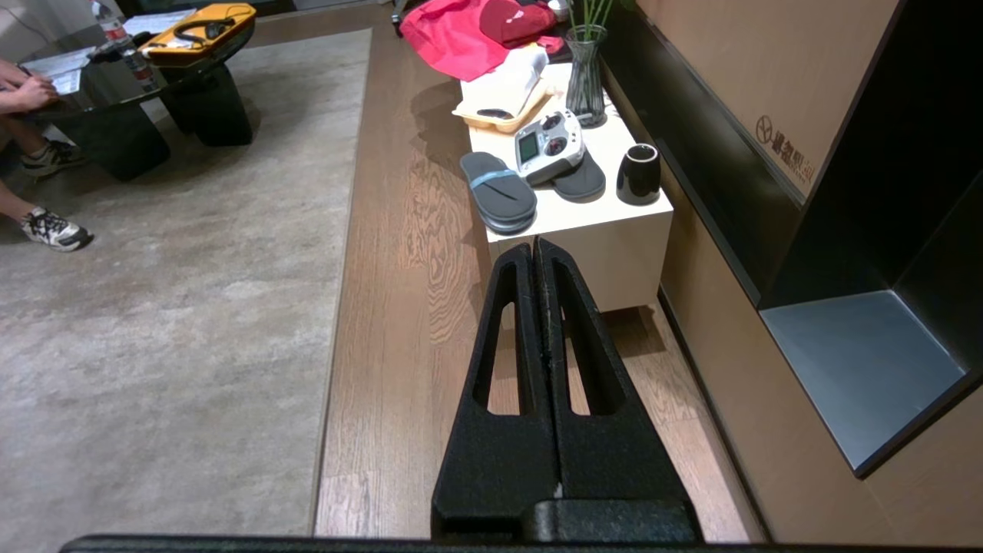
compared to the cloth @ column 513, row 24, is the black cup farther from or closer to the camera?
Answer:
closer
Is the black cup narrow enough for the robot's fingers, which open to 4 centimeters? Write 1 for yes and 0 for no.
Answer:
0
